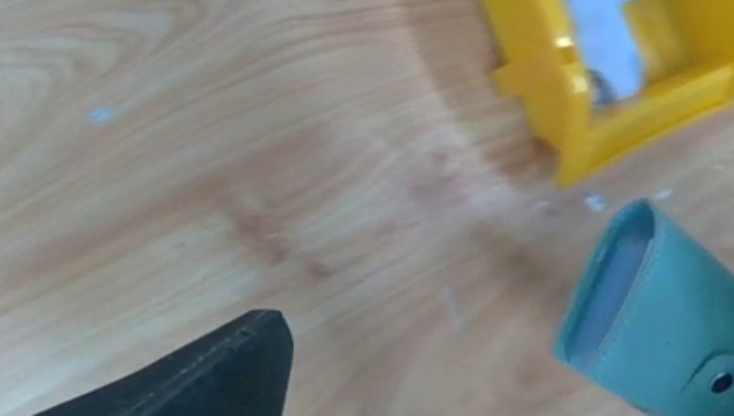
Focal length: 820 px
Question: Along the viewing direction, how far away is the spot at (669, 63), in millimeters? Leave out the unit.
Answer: 416

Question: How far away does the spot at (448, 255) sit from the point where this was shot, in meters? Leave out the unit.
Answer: 0.392

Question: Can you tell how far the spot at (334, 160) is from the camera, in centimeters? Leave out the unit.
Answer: 38.2

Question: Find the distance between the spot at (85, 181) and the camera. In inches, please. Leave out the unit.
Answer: 14.2

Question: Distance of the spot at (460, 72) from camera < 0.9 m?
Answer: yes

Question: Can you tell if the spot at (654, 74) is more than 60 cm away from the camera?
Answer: no

